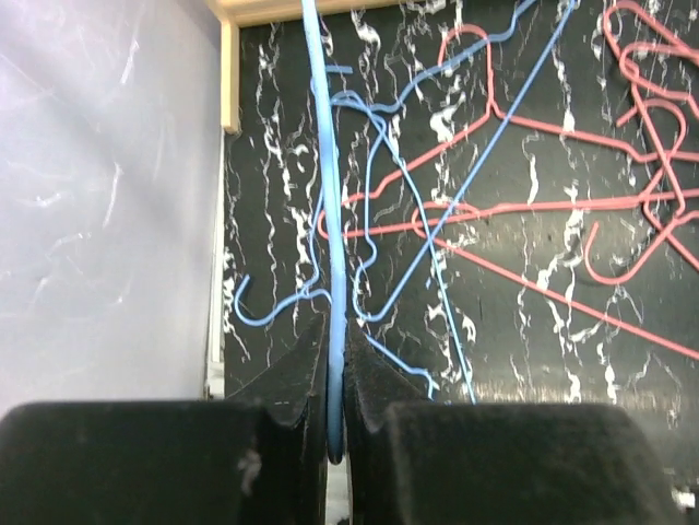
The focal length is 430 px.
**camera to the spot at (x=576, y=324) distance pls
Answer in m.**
approximately 0.428 meters

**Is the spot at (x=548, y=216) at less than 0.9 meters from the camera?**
yes

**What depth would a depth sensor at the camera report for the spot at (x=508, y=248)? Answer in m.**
approximately 0.444 meters

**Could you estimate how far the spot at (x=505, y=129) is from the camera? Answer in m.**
approximately 0.450 meters

